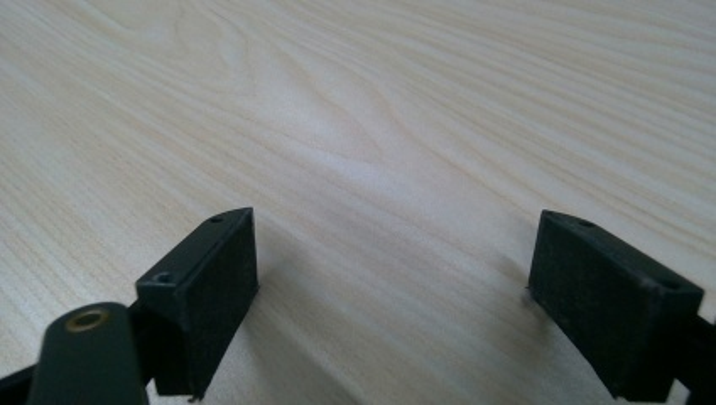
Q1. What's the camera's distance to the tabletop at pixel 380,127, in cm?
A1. 13.1 centimetres or so.

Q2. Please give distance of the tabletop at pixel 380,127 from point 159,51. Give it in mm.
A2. Looks like 99 millimetres.

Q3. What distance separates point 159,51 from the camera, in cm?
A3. Roughly 15.1 centimetres from the viewpoint.

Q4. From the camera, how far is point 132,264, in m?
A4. About 0.106 metres.

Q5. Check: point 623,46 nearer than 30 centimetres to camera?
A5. yep

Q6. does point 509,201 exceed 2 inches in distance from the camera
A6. yep

